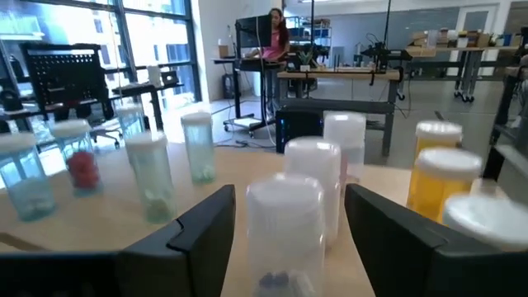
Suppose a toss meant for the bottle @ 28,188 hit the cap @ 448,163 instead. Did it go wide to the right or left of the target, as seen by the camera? Right
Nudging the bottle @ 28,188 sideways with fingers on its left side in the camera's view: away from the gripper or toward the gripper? Toward the gripper
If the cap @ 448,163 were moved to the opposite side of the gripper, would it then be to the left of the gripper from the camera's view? Yes
